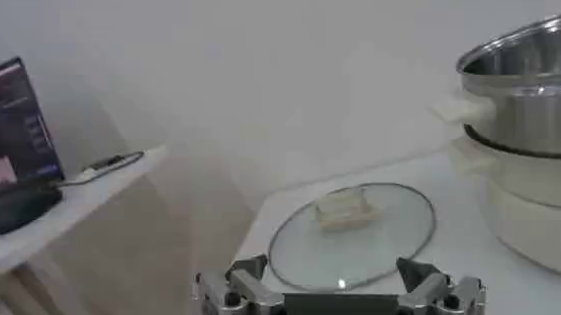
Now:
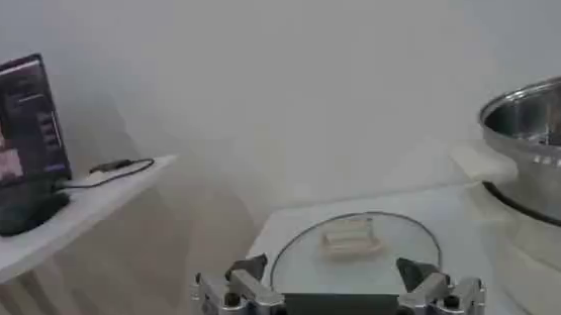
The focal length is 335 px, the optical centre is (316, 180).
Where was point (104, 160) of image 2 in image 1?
[95, 157]
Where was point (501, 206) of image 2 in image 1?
[485, 149]
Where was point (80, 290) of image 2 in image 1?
[87, 294]
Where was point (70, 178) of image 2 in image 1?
[63, 178]
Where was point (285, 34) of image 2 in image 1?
[262, 13]
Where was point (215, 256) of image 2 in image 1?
[216, 247]
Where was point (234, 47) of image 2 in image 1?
[212, 32]
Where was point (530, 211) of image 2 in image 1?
[512, 148]
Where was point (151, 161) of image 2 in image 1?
[140, 153]
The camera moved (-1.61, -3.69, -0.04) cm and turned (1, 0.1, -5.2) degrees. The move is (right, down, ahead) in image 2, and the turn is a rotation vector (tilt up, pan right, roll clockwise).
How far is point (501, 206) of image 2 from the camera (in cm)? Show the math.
Match in image 1: (485, 149)
Lens distortion: small
Corrected for the turn = (485, 149) rotated by (-1, -0.1, 5.2) degrees = (486, 170)
Shift in y = 170 - 206 = -36 px
Pixels from centre = 170 - 180 = -10 px
Depth = (focal length * move down - pixels from centre * move ahead) / shift = (335 * (-3.69) - (-10) * (-0.04)) / (-36) = (-1236.15 - 0.4) / (-36) = -1236.55 / (-36) = 34.3 cm
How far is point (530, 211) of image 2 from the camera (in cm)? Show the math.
Match in image 1: (512, 148)
Lens distortion: small
Corrected for the turn = (512, 148) rotated by (-1, -0.1, 5.2) degrees = (513, 172)
Shift in y = 172 - 211 = -39 px
Pixels from centre = 172 - 180 = -8 px
Depth = (focal length * move down - pixels from centre * move ahead) / shift = (335 * (-3.69) - (-8) * (-0.04)) / (-39) = (-1236.15 - 0.32) / (-39) = -1236.47 / (-39) = 31.7 cm
